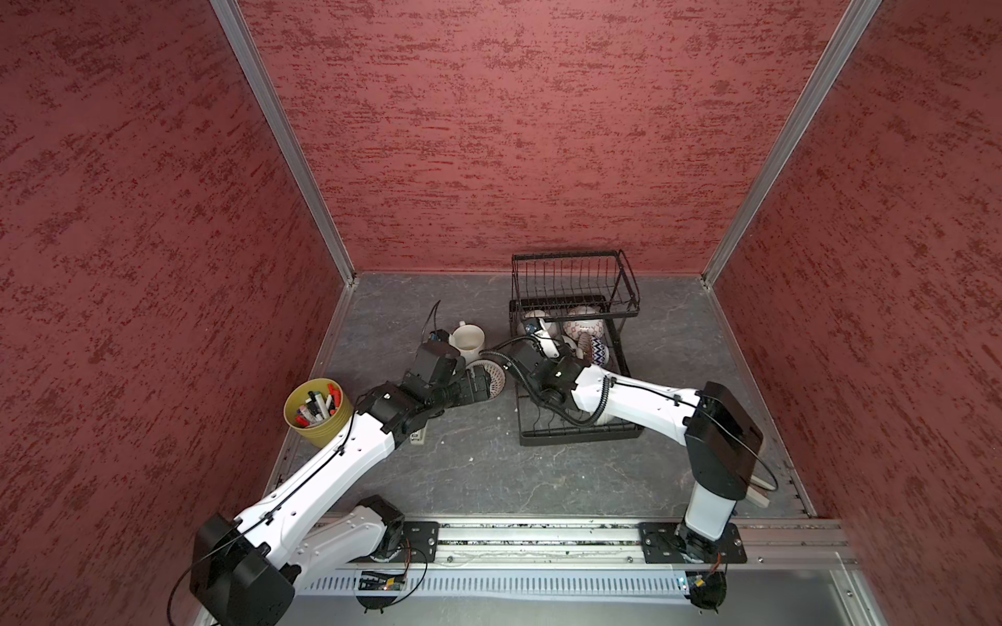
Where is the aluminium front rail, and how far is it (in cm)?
(766, 543), 76.6 cm
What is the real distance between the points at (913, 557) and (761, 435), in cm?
44.3
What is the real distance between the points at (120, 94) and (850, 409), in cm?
135.1
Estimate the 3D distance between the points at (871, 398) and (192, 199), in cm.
128.6
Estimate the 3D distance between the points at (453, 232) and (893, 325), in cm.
101.2
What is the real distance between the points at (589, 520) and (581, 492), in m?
0.056
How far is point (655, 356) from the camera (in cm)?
104.9
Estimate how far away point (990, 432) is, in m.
0.535
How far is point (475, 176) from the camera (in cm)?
99.6
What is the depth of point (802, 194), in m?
0.889
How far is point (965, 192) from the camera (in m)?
0.568
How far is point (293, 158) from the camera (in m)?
0.941
